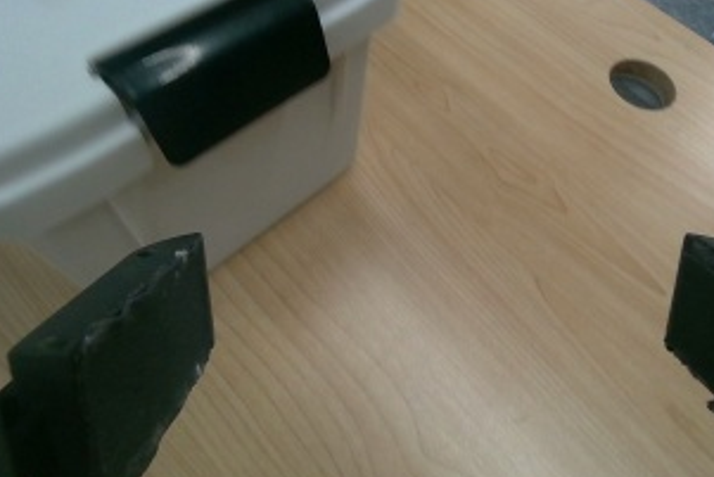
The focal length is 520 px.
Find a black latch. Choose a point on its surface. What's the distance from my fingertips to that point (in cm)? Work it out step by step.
Where the fingertips would meet: at (433, 255), depth ≈ 11.2 cm
Black latch: at (212, 67), depth ≈ 15.8 cm
Ahead = object depth - fingertip depth = 15.8 - 11.2 = 4.6 cm
Right of the fingertips ≈ -6.4 cm
Down from the fingertips ≈ -5.5 cm
Distance = sqrt(ahead^2 + right^2 + down^2) = sqrt(4.6^2 + (-6.4)^2 + (-5.5)^2) = 9.6 cm
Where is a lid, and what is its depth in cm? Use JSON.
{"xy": [34, 93], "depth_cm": 14.5}
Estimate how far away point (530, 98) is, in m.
0.351
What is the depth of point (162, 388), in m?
0.074
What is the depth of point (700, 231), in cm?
31.2
